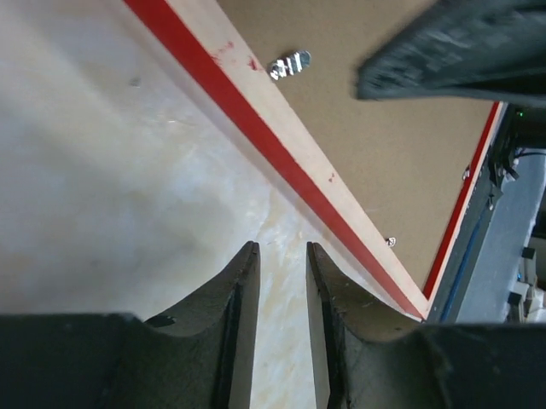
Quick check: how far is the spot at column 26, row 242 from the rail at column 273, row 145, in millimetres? 101
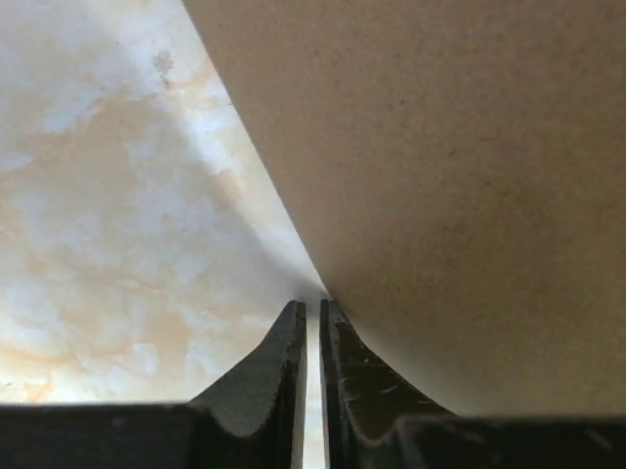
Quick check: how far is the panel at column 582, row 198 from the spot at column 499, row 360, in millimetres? 53
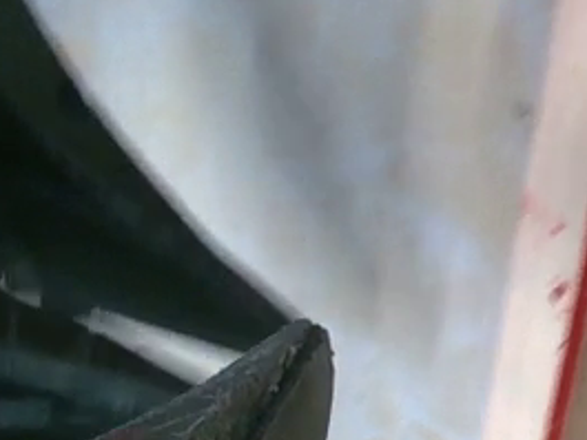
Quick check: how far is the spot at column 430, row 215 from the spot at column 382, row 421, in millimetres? 63
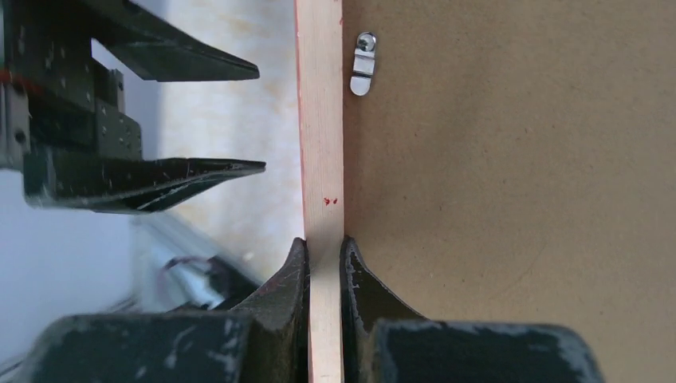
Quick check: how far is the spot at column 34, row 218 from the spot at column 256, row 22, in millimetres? 439
